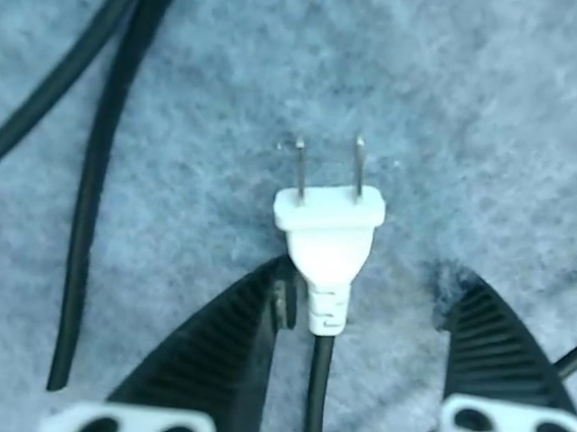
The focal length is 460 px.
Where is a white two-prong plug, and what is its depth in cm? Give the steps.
Location: (328, 222)
Edges: (288, 247), (384, 216)
Size in pixels = √((384 - 288)² + (247 - 216)²) = 101 px
Physical size ≈ 2.2 cm
Depth = focal length · physical size / size in pixels = 460 · 2.2 / 101 = 10.0 cm
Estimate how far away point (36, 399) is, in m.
0.134
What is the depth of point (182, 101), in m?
0.100
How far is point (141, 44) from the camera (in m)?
0.095
